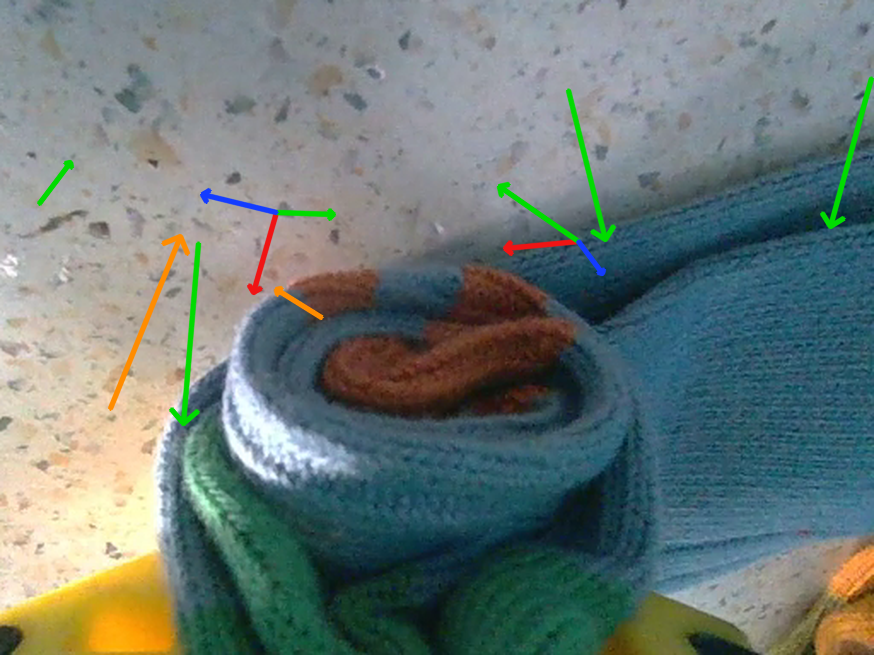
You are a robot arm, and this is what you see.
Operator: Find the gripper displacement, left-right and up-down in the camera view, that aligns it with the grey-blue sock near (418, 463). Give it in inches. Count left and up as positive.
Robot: (-0.3, 1.3)
